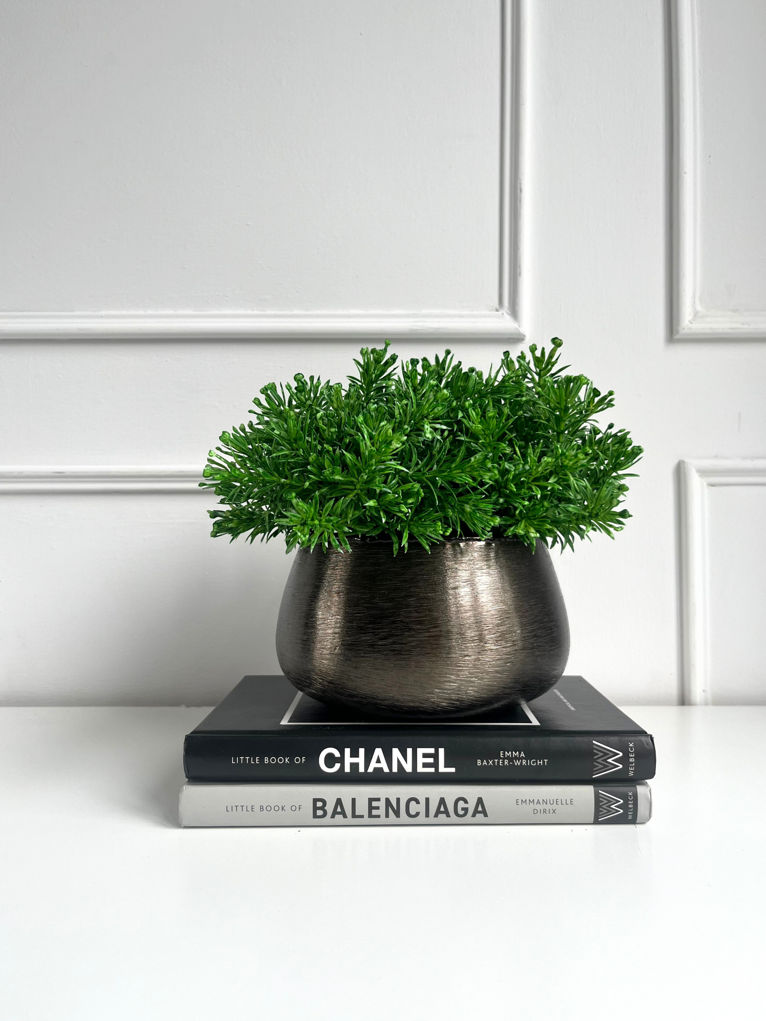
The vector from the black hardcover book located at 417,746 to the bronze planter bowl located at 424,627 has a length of 4.8 centimeters.
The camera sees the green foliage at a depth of 39.3 centimeters.
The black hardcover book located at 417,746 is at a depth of 38.9 centimeters.
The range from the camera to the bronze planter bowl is 39.3 centimeters.
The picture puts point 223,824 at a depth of 39.3 centimeters.
